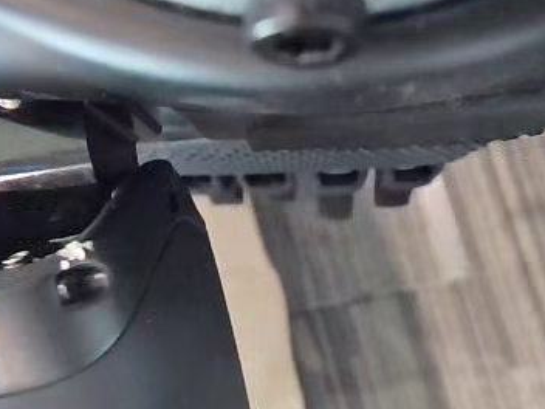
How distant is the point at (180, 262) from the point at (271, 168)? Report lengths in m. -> 0.034
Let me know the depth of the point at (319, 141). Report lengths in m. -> 0.071
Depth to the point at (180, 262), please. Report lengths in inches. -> 2.7
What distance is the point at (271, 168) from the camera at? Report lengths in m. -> 0.096
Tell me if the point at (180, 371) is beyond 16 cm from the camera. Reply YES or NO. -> NO
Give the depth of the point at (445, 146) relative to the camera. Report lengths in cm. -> 7.9
